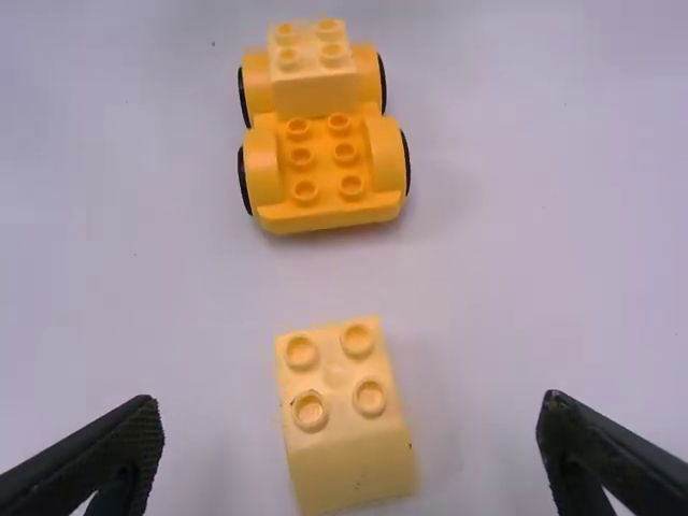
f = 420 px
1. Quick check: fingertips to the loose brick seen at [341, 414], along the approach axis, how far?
0.012 metres forward.
